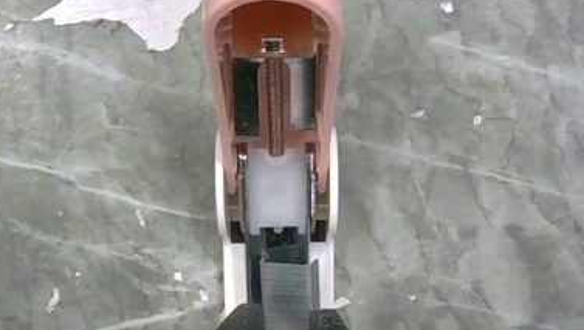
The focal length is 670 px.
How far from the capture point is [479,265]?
174 millimetres

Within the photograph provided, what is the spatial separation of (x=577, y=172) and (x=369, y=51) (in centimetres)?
6.2

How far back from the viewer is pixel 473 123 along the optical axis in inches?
6.78

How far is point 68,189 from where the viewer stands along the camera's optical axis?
0.564 feet

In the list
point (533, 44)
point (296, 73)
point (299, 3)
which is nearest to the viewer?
point (299, 3)

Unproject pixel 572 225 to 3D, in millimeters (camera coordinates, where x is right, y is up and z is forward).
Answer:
(74, -16, 174)

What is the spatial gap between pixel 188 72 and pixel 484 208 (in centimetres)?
8.3

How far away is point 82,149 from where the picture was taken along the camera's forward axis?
0.17 meters

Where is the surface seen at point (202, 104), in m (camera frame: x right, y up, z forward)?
(-0.022, 0.015, 0.171)

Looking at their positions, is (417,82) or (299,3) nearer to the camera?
(299,3)

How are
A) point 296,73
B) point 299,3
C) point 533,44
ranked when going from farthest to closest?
point 533,44
point 296,73
point 299,3

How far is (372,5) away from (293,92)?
53mm

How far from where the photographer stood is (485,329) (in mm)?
175

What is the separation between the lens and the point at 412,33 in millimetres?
171

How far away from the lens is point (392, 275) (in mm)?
174

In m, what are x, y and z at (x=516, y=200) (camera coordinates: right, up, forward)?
(0.059, -0.009, 0.173)

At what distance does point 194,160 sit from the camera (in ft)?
0.56

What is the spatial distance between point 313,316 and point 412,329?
0.168 ft

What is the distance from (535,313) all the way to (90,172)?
0.400ft

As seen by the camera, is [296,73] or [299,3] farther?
[296,73]

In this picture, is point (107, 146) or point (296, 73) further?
point (107, 146)

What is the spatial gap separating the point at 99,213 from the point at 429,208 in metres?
0.09

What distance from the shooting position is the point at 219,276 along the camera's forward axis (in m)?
0.17
